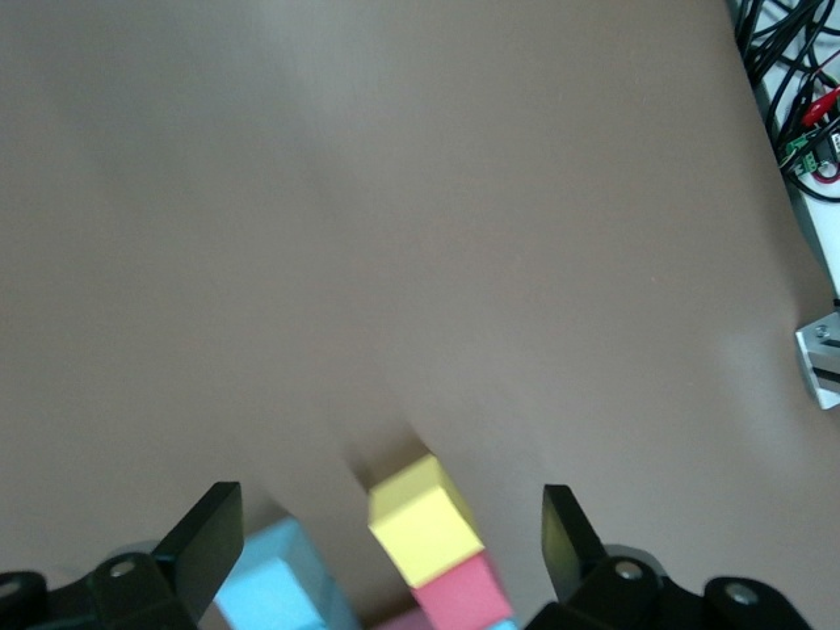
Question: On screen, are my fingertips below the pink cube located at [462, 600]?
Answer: No.

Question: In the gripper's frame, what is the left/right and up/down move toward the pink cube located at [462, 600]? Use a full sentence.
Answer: Move the gripper 40 mm to the right and 175 mm down.

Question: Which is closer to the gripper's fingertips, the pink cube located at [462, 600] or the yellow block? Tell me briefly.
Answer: It's the yellow block.

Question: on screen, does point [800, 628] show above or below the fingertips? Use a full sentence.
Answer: Point [800, 628] appears below the fingertips in the picture.

